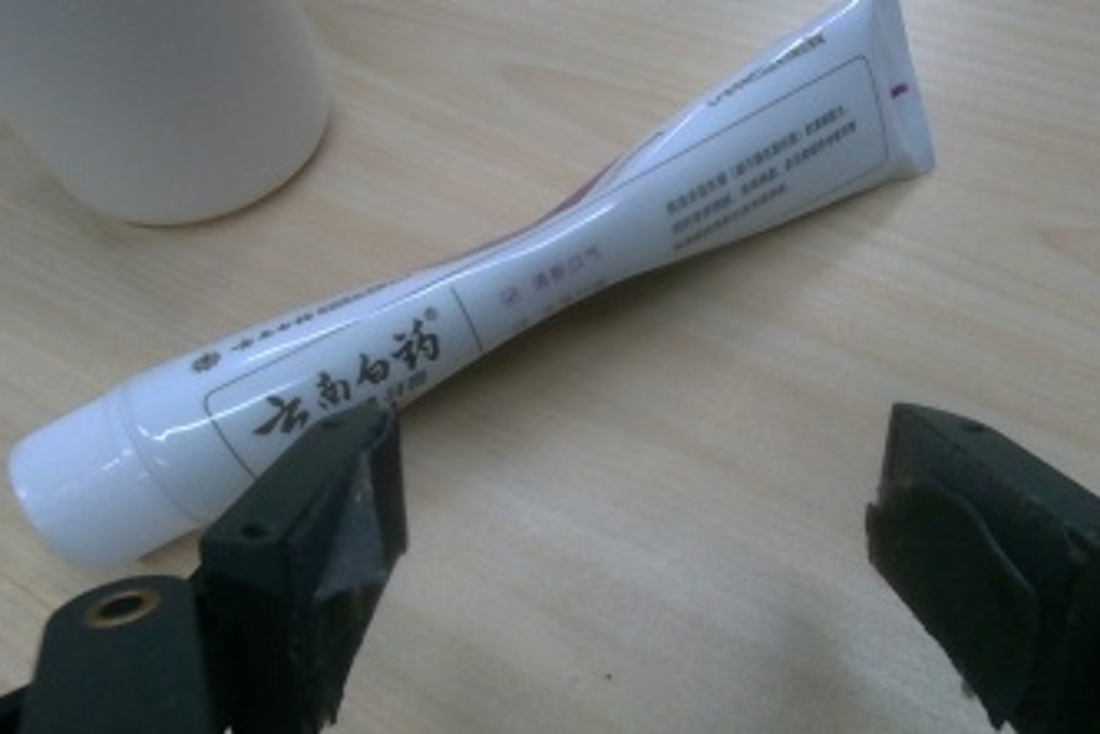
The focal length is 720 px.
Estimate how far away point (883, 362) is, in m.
0.149
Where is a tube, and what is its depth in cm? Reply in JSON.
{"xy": [804, 130], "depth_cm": 14.8}
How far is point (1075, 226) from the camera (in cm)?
16.6
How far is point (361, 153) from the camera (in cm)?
18.9
